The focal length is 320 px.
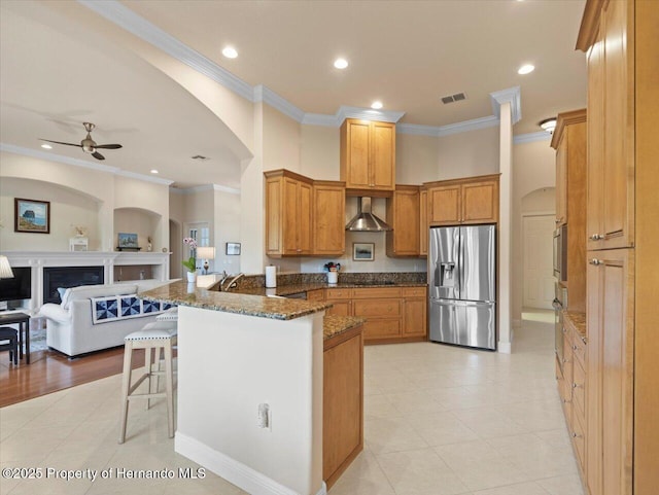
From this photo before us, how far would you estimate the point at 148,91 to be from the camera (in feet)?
12.7

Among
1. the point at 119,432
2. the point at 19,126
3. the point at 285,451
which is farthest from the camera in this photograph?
the point at 19,126

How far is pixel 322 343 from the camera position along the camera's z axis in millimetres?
1695

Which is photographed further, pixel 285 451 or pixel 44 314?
pixel 44 314

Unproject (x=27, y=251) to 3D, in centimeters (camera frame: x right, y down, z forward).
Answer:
(-582, 8, 625)

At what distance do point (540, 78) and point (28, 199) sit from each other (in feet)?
30.4

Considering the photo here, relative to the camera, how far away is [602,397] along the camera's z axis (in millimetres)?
1386

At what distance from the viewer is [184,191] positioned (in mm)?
10219

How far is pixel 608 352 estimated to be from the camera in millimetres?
1307

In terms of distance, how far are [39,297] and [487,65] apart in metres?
8.60

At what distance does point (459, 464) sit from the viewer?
6.72 ft

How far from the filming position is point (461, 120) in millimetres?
5219

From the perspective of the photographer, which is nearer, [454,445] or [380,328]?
[454,445]

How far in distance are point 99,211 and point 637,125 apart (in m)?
9.19

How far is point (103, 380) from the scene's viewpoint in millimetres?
3436

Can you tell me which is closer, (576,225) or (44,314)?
(576,225)

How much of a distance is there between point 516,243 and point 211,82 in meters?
5.41

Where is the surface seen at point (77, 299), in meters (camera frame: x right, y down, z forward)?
(-3.19, 0.66, 4.11)

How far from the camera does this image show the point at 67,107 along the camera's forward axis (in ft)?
14.9

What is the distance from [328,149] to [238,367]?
4.05 m

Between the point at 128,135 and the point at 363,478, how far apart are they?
20.4 feet

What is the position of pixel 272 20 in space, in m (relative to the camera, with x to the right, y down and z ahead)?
(-0.52, -2.07, 2.96)

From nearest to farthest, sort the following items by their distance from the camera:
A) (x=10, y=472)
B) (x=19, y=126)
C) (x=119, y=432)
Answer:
(x=10, y=472) → (x=119, y=432) → (x=19, y=126)
